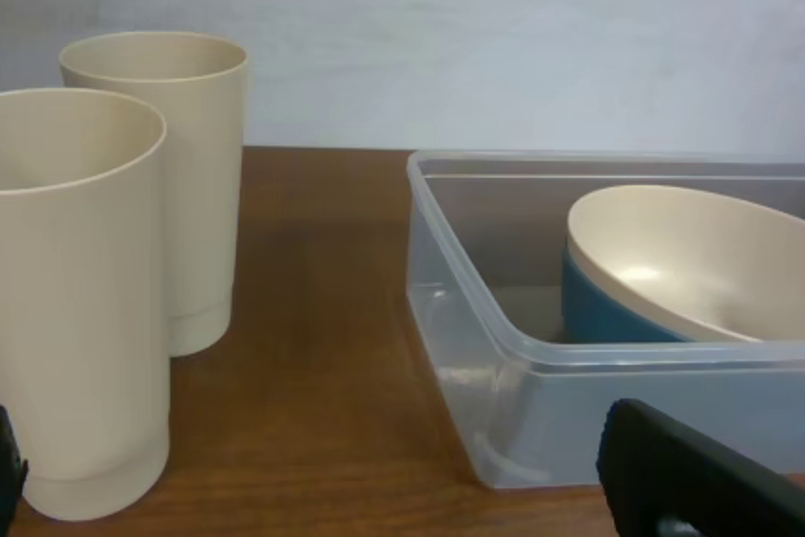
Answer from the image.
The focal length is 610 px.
Operator: Find: distance between gripper tips and the container at (798, 399). Measure in millimeters. No need to be exact.
Robot: 266 mm
